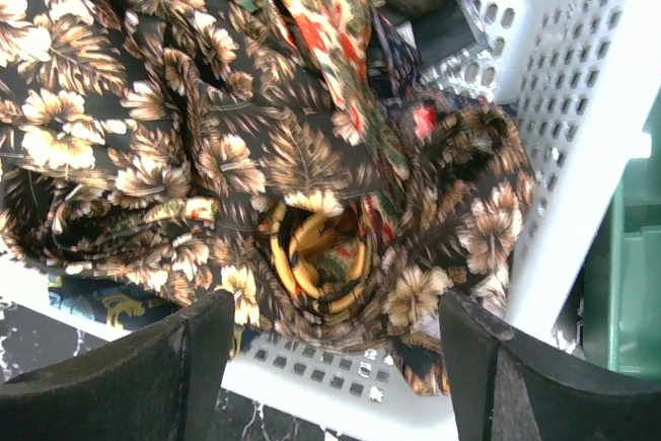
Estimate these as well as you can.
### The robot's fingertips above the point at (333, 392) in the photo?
Yes.

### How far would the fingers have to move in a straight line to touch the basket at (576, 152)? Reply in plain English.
Around 10 cm to the basket at (576, 152).

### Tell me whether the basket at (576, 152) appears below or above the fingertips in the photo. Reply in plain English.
The basket at (576, 152) appears above the fingertips in the photo.

